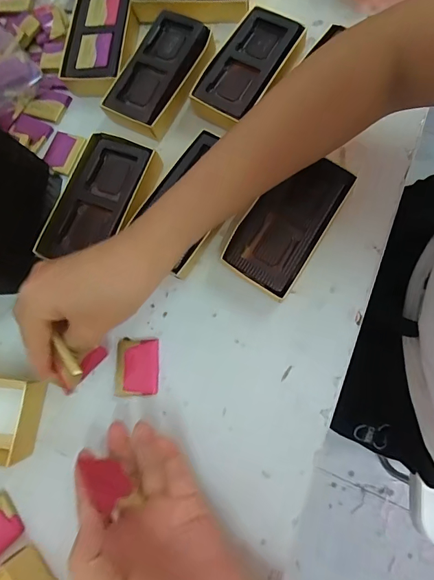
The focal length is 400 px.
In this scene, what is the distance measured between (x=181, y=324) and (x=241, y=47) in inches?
9.80

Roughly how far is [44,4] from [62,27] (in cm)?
5.7

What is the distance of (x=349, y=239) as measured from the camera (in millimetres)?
322

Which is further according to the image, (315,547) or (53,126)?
(315,547)

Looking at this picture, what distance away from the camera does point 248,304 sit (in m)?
0.33

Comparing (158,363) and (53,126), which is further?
(53,126)

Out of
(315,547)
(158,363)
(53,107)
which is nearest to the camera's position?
(158,363)

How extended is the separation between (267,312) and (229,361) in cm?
4.7

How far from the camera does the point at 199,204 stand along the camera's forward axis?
0.26m

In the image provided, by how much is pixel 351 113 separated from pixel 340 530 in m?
0.96

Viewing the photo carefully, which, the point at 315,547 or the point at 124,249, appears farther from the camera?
the point at 315,547

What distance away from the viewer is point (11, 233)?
1.045ft

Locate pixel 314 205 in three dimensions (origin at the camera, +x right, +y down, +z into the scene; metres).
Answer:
(0.077, -0.067, 0.303)

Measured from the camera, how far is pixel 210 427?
323 mm

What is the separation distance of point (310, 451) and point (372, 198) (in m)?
0.20

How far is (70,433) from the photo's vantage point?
1.129 ft

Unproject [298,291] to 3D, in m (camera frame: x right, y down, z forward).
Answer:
(0.066, -0.001, 0.325)

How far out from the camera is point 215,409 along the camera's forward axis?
325mm

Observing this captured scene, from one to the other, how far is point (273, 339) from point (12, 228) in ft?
0.71

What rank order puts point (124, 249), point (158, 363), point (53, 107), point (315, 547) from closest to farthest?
point (124, 249) → point (158, 363) → point (53, 107) → point (315, 547)

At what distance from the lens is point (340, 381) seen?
312 millimetres

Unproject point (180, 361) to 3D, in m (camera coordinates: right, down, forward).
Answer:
(-0.027, 0.051, 0.335)

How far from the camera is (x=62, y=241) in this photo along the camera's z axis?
33.7 cm
